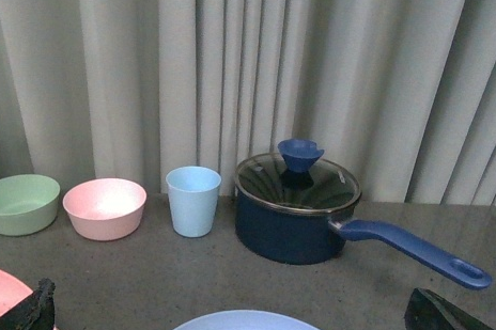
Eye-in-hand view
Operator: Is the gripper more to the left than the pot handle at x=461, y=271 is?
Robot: yes
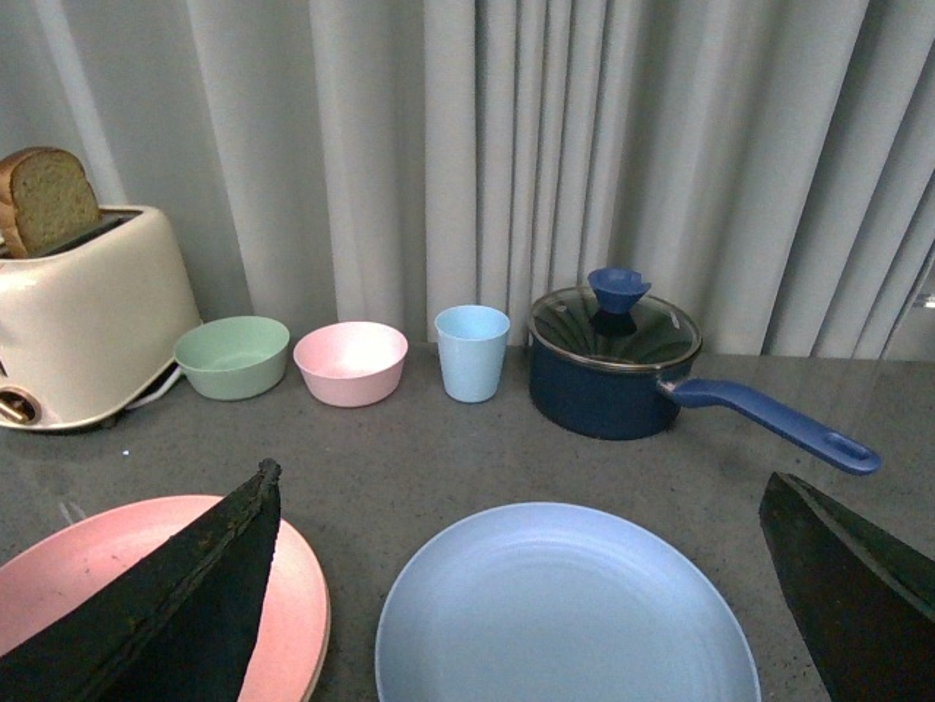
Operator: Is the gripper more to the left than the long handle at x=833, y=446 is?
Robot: yes
